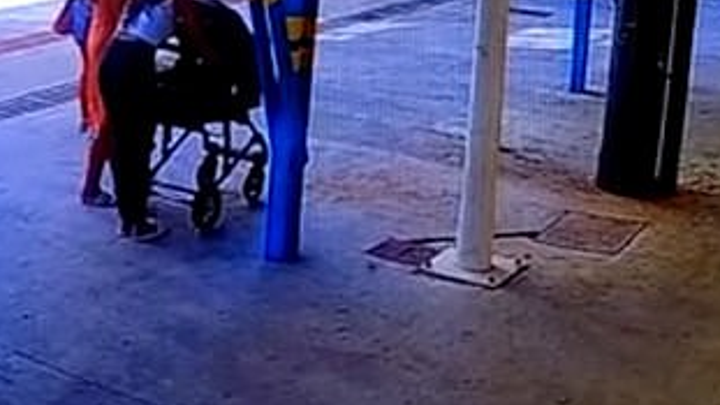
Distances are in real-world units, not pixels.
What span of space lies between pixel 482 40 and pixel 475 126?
34 centimetres

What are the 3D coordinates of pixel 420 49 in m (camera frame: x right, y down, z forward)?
(0.44, -1.12, 11.64)

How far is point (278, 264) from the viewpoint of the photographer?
6302 millimetres

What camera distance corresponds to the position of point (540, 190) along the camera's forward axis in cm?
778

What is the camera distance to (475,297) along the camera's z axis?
6.06m

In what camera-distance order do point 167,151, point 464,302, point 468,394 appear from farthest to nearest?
1. point 167,151
2. point 464,302
3. point 468,394

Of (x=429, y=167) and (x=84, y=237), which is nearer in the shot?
(x=84, y=237)

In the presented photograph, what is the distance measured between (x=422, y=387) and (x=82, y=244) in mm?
1883

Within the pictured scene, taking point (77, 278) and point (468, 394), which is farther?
point (77, 278)

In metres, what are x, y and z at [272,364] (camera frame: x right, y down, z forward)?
(-0.29, 0.53, 5.26)

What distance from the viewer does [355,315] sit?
578cm

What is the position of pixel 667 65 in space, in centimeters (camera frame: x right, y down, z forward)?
(150, -66, 771)

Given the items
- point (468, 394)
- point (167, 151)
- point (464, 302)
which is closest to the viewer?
point (468, 394)

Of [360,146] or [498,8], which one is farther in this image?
[360,146]

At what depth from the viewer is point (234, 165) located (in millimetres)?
7425

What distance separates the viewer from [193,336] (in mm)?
5491

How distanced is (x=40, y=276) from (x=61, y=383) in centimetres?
107

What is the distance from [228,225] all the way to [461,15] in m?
7.16

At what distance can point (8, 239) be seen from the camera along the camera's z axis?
6.42 meters

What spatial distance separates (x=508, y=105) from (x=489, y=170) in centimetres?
363

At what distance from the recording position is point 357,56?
36.6 feet

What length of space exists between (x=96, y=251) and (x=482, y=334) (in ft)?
5.40

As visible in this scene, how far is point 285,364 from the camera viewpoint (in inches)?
207
